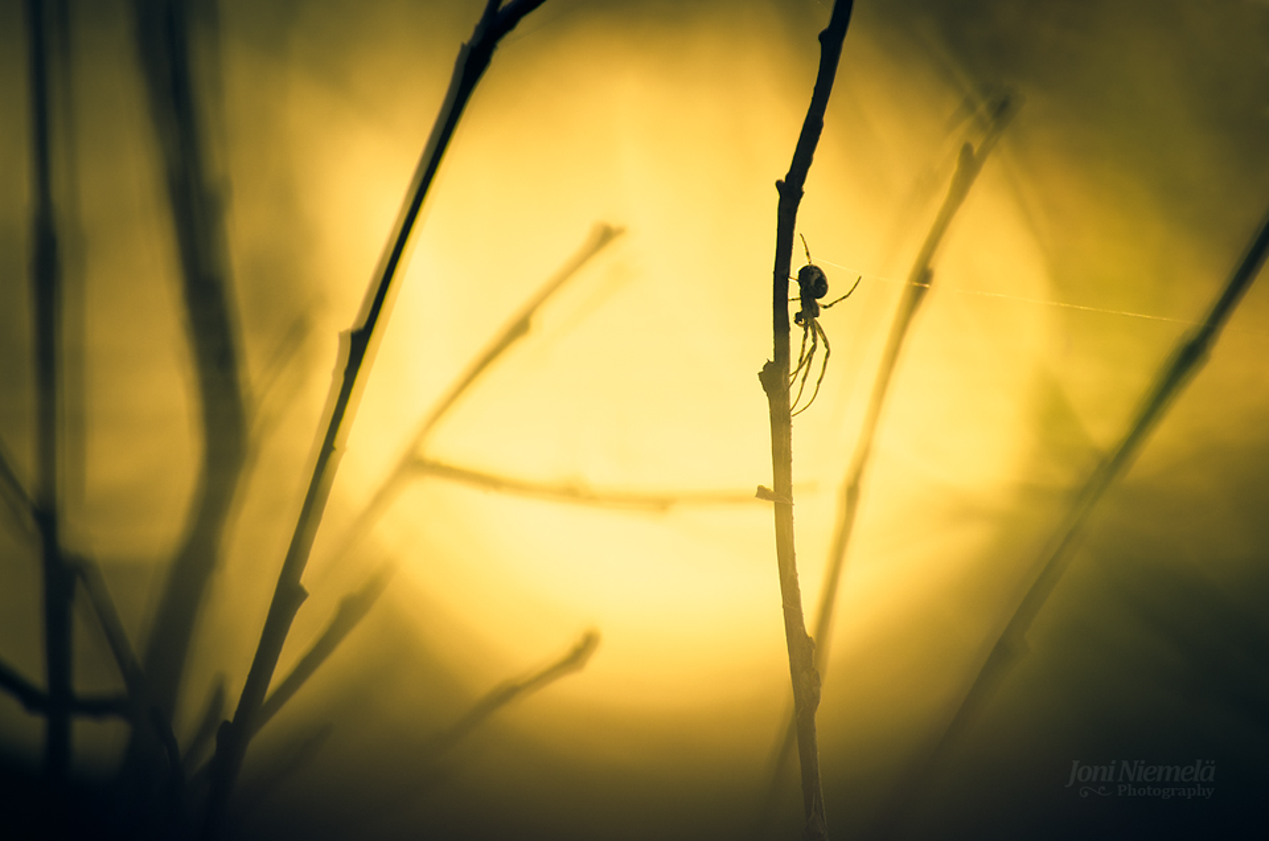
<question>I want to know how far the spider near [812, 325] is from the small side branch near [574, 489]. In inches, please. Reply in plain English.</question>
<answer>About 1.3 inches.</answer>
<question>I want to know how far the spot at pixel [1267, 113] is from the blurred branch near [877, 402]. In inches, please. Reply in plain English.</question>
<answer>About 2.3 inches.</answer>
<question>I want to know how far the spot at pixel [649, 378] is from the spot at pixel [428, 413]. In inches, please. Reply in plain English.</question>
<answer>About 1.0 inches.</answer>
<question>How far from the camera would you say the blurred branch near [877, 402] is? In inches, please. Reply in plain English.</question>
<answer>Somewhere near 3.1 inches.</answer>
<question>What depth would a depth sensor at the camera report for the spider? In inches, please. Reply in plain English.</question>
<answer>Depth: 2.3 inches.</answer>
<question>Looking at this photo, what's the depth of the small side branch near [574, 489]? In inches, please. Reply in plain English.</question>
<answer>Maybe 3.0 inches.</answer>
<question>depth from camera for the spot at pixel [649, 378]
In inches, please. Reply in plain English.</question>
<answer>Roughly 3.1 inches from the viewpoint.</answer>
